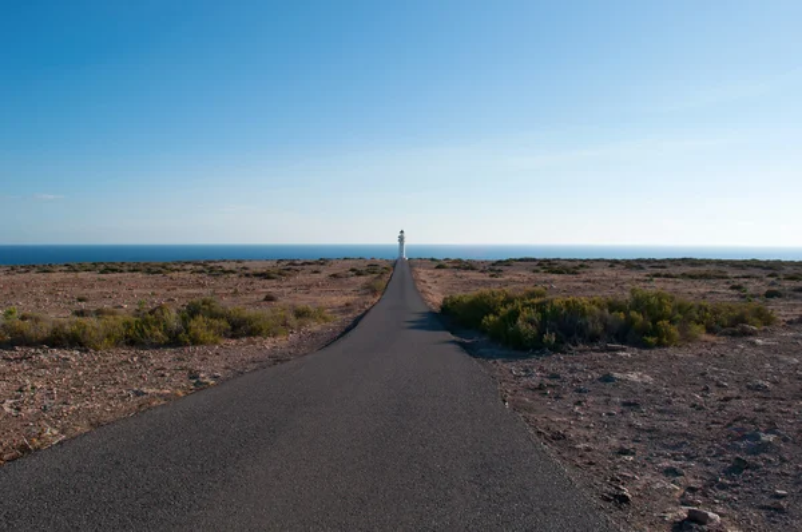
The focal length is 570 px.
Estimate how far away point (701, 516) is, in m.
4.930
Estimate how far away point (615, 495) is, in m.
5.414
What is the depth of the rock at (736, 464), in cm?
636.7
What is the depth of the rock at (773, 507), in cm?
525.8
